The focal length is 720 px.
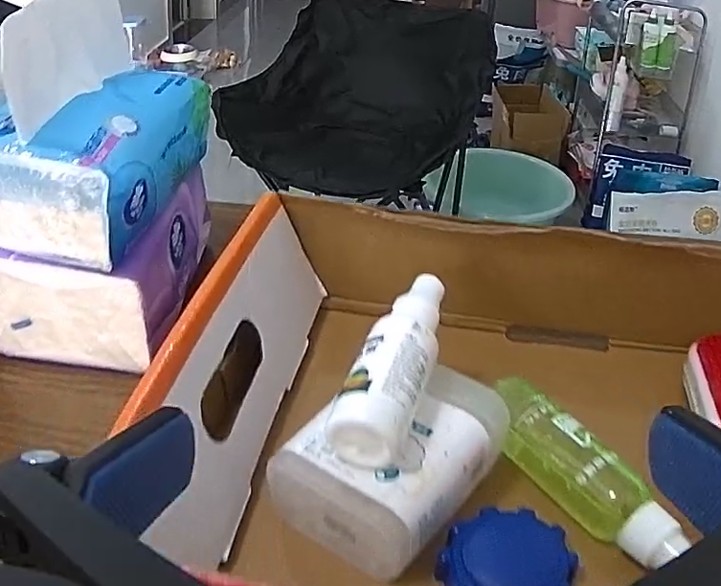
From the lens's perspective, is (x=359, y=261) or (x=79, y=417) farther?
(x=359, y=261)

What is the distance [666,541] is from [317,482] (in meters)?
0.136

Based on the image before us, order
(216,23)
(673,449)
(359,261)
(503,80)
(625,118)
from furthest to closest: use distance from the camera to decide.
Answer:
(216,23)
(503,80)
(625,118)
(359,261)
(673,449)

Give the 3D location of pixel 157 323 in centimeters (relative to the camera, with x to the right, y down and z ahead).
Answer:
(-10.4, 1.6, 35.6)

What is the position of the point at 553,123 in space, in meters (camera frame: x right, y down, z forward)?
(0.582, -0.509, 2.068)

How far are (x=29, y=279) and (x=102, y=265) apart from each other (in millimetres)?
44

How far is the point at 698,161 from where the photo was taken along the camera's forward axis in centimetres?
176.2

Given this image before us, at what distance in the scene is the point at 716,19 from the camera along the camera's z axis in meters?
1.628

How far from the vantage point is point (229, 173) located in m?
2.200

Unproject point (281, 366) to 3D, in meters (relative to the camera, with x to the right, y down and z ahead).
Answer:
(-0.038, 0.035, 0.343)

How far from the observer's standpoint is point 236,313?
0.313 metres

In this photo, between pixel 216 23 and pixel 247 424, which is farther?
pixel 216 23

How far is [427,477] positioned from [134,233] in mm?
180

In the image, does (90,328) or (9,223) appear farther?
(90,328)

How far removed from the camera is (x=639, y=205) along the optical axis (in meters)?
1.548

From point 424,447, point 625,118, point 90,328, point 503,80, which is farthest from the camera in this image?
point 503,80

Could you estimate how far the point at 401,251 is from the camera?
1.250 ft

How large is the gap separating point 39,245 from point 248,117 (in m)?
1.208

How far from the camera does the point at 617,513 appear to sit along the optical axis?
262 millimetres

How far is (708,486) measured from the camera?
108mm

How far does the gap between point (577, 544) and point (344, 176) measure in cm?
115.8

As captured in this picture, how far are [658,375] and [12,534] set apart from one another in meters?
0.351

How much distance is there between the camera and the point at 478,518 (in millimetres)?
269
